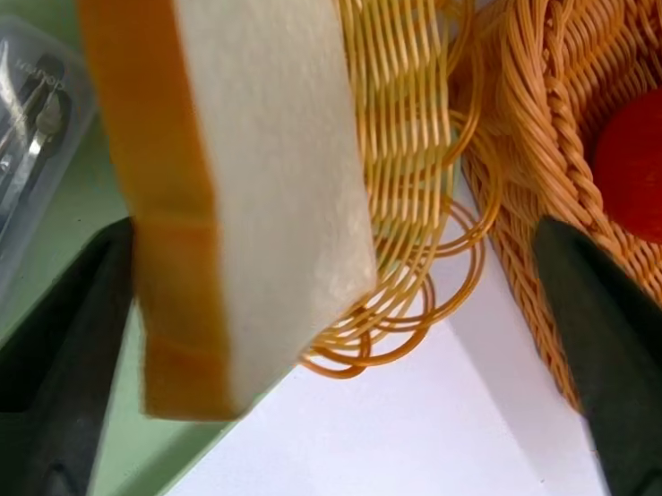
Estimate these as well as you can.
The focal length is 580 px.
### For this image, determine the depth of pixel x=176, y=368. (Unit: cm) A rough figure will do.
Pixel x=176, y=368 sits about 11 cm away.

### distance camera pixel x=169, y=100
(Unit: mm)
The depth is 92 mm.

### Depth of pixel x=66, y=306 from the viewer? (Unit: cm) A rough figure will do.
The camera is 9 cm from pixel x=66, y=306.

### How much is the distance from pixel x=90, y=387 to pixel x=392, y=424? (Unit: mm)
Best guess: 214 mm.

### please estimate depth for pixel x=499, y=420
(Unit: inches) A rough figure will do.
13 in, roughly.

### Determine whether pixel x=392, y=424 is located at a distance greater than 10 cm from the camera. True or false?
True.

